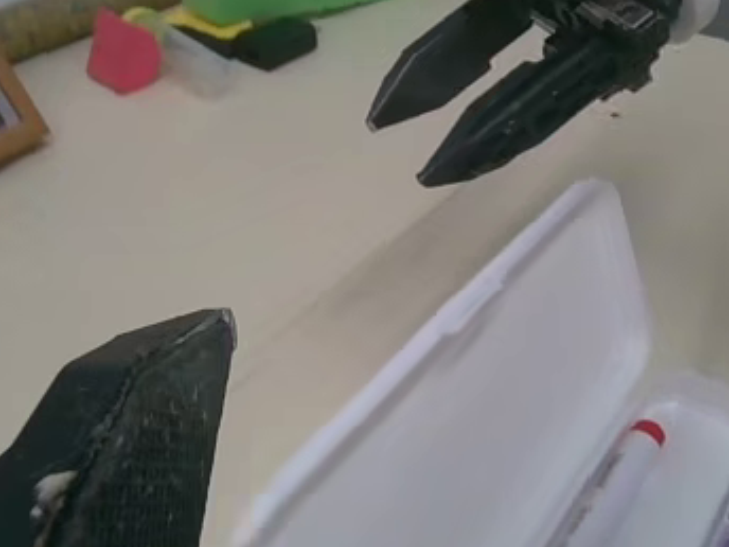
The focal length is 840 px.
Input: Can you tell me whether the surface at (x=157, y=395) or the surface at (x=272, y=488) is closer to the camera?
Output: Should be the surface at (x=157, y=395).
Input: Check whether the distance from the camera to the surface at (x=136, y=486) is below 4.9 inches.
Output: yes
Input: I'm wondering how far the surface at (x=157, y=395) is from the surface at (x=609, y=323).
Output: They're about 10.7 inches apart.
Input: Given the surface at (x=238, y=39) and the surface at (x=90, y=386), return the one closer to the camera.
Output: The surface at (x=90, y=386) sits closer.
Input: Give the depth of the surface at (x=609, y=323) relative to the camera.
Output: The surface at (x=609, y=323) sits about 12.8 inches away.
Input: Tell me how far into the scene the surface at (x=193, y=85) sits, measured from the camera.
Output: The depth is 25.5 inches.
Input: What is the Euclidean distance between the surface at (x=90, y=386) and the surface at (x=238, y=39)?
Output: Around 25.0 inches.
